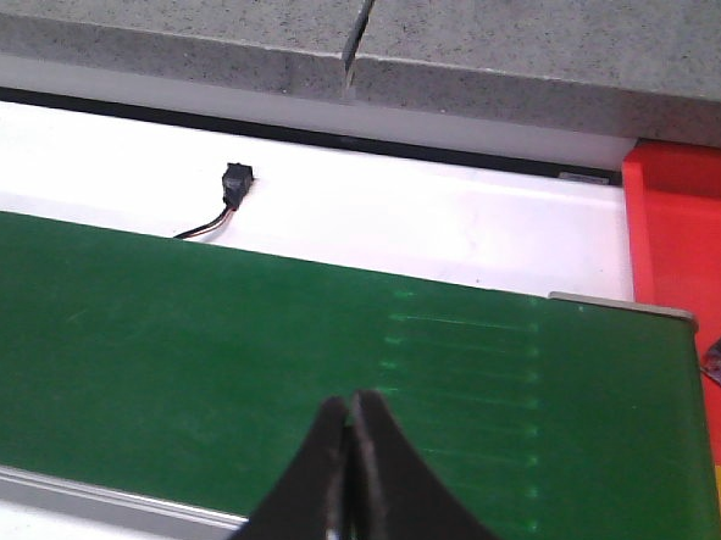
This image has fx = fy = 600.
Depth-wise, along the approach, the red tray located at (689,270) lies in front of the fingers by 31 cm.
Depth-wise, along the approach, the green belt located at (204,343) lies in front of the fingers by 19 cm.
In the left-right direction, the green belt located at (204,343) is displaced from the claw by 8 cm to the left.
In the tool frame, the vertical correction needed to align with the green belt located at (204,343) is 7 cm down.
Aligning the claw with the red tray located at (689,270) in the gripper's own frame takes 24 cm to the right and 8 cm down.
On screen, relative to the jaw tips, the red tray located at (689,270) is higher.
